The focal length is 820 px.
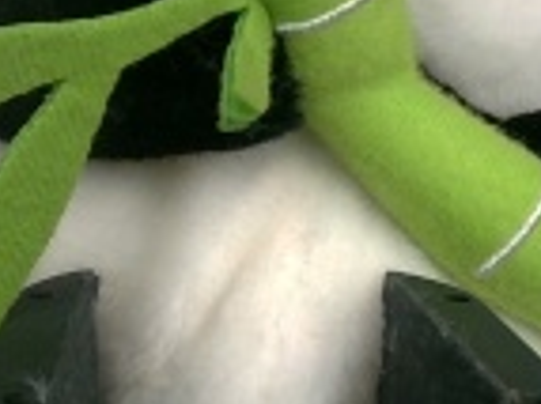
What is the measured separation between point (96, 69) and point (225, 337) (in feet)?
0.15

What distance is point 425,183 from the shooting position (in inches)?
4.92

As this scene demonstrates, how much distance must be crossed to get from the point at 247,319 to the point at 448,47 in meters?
0.06

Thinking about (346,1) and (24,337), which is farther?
(346,1)

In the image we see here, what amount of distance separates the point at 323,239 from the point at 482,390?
0.129 ft

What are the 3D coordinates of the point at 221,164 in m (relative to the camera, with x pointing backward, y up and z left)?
(-0.134, 0.006, 0.008)

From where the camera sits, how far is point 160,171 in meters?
0.14

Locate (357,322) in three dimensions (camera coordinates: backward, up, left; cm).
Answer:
(-10.9, -1.6, -1.1)

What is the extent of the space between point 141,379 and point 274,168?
4.2cm

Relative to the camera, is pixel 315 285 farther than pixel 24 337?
Yes

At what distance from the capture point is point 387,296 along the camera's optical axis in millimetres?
109

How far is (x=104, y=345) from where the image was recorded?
0.365 feet

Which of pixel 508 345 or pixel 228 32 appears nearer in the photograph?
pixel 508 345

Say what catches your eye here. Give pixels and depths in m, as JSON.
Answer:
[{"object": "white belly", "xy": [213, 266], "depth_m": 0.126}, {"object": "green bamboo stalk", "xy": [383, 115], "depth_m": 0.125}]

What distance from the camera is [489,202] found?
0.12m

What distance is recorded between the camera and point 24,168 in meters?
0.09

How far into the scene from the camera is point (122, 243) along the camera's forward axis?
0.13m

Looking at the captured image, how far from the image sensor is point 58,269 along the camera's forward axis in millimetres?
124
